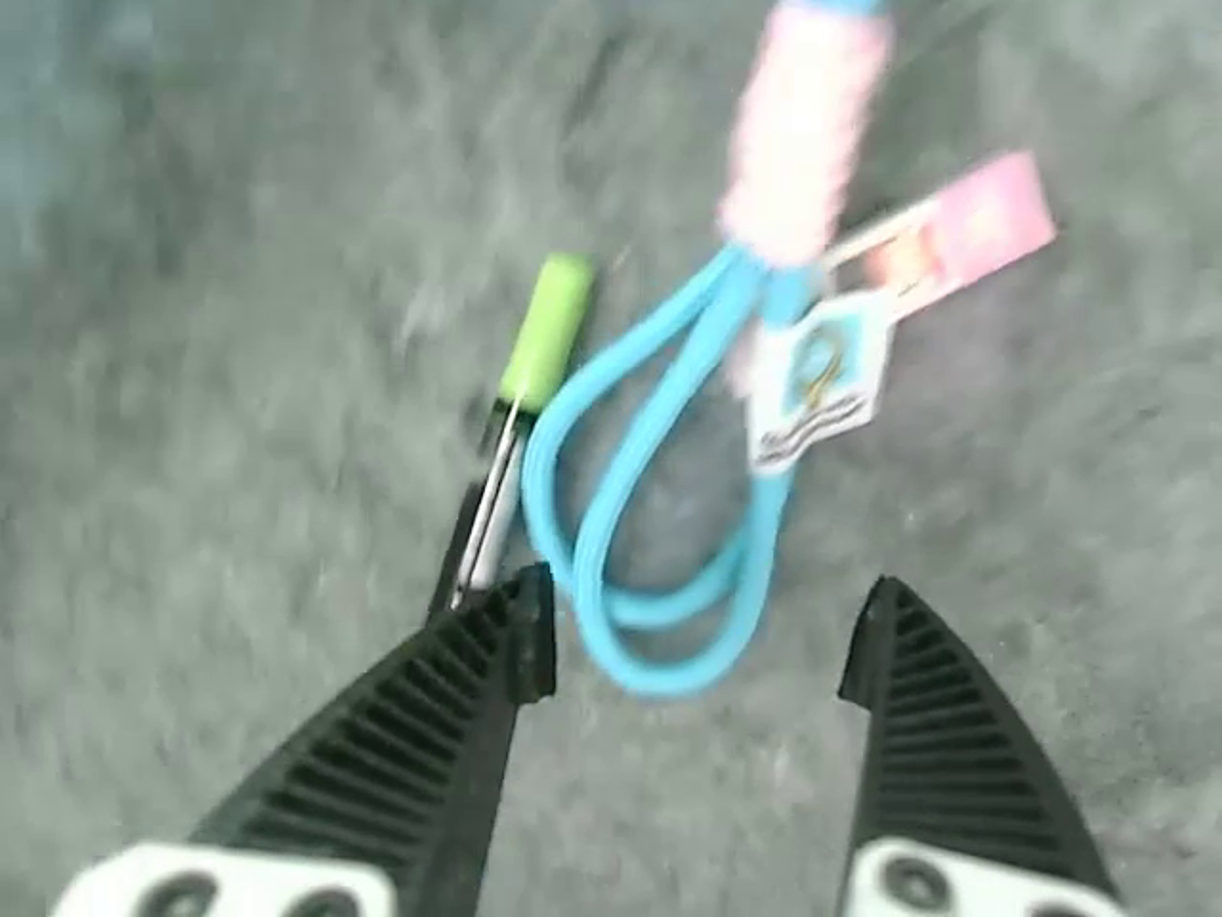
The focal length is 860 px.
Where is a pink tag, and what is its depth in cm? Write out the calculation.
Pixel: (955, 228)
Edges: (871, 278), (1041, 191)
Size in the image = √((1041 - 871)² + (278 - 191)²) = 191 px
Real size ≈ 3.2 cm
Depth = focal length · real size / size in the image = 860 · 3.2 / 191 = 14.4 cm
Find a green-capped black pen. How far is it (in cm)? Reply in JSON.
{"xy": [539, 331], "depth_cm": 15.1}
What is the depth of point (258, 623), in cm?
17.1
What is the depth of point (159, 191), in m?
0.153
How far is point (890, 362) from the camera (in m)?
0.163
